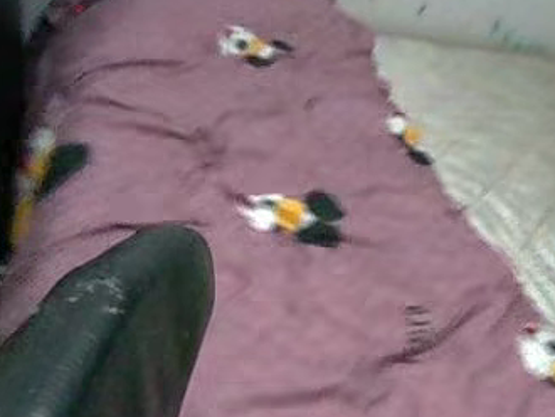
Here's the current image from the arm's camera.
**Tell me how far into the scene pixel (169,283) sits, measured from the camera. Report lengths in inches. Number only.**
3.5

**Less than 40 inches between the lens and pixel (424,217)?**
yes

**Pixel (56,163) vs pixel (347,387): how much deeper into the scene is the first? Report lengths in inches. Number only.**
10.5

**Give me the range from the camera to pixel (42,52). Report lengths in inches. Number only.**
45.9

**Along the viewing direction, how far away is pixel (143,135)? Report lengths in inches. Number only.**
33.8

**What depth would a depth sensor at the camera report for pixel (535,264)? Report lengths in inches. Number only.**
31.1

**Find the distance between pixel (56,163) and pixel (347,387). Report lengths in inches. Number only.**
17.7

